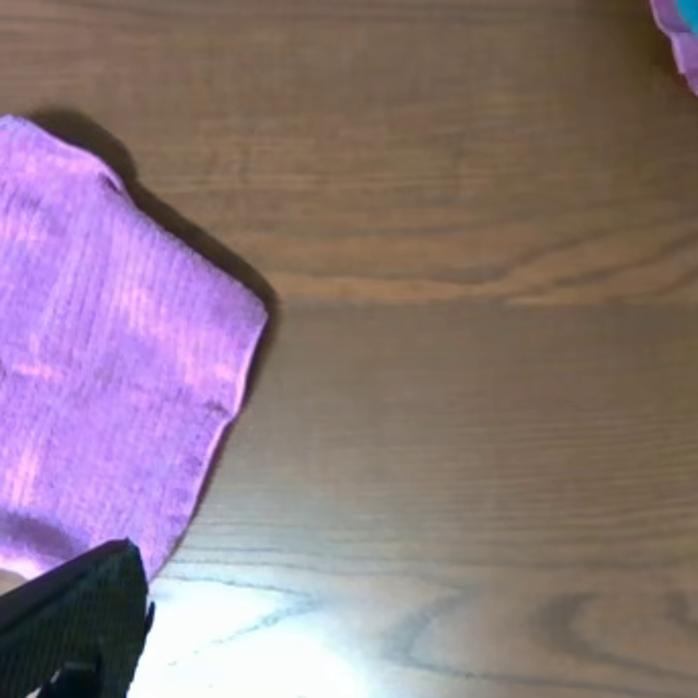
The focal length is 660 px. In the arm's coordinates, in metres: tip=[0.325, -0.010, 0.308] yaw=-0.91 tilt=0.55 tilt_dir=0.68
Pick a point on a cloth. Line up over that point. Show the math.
Cloth: at (27, 359)
Going straight down, the gripper lands at: (452, 481)
Error right in the image ≈ -0.271 m
Error up in the image ≈ 0.075 m
Image right, in the arm's axes = (cos(yaw), sin(yaw)) = (cos(-0.91), sin(-0.91)) = (0.614, -0.790)
Image up, in the arm's axes = (-sin(yaw), cos(yaw)) = (0.790, 0.614)
Move = error right × image right + error up × image up = -0.271 × (0.614, -0.790) + 0.075 × (0.790, 0.614) = (-0.107, 0.260) m
New position = tip + move = (0.325, -0.010) + (-0.107, 0.260) = (0.218, 0.250) m
Distance to move = √((-0.107)² + 0.260²) = 0.281 m
Lined up before the move (within 0.02 m)? 0.281 ≥ 0.02, so no
